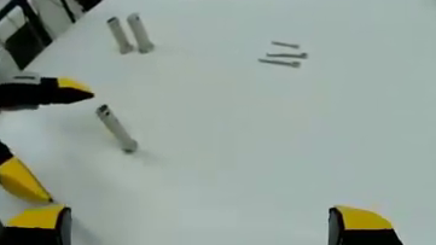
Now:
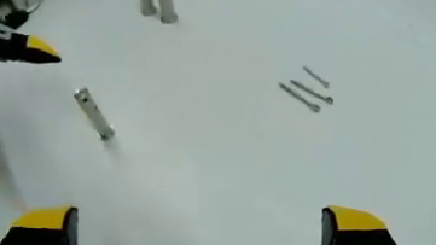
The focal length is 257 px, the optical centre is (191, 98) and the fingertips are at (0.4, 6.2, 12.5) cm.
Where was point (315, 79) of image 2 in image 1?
[286, 46]
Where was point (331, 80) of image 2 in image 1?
[299, 42]
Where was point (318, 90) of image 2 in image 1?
[291, 52]
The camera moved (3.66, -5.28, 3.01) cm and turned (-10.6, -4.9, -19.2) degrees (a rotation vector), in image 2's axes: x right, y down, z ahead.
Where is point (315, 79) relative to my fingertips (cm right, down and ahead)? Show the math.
Same point in image 1: (286, 46)
Lens distortion: large, but it mostly cancels out here
With the camera's turn undone = (286, 46) rotated by (10.6, 4.9, 19.2) degrees = (338, 34)
Parallax in y = 34 − 79 = -45 px
Pixels from centre = 34 − 98 = -64 px
Depth = (focal length × move down − pixels from centre × move ahead) / parallax = (257 × (-5.28) − (-64) × 3.01) / (-45) = (-1356.96 − (-192.64)) / (-45) = -1164.32 / (-45) = 25.9 cm
Right of the camera ≈ 13.7 cm
Down from the camera ≈ -2.1 cm
Offset = (right, down, depth) − fingertips = (13.7, -2.1, 25.9) − (0.4, 6.2, 12.5) = (13.3, -8.3, 13.4) cm
If I closed now, would that point be between the fingertips? no
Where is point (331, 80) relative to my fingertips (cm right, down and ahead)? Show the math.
Same point in image 1: (299, 42)
Lens distortion: large, but it mostly cancels out here
With the camera's turn undone = (299, 42) rotated by (10.6, 4.9, 19.2) degrees = (354, 34)
Parallax in y = 34 − 80 = -46 px
Pixels from centre = 34 − 98 = -64 px
Depth = (focal length × move down − pixels from centre × move ahead) / parallax = (257 × (-5.28) − (-64) × 3.01) / (-46) = (-1356.96 − (-192.64)) / (-46) = -1164.32 / (-46) = 25.3 cm
Right of the camera ≈ 15.5 cm
Down from the camera ≈ -2.0 cm
Offset = (right, down, depth) − fingertips = (15.5, -2.0, 25.3) − (0.4, 6.2, 12.5) = (15.1, -8.2, 12.8) cm
If I closed now, would that point be between the fingertips? no
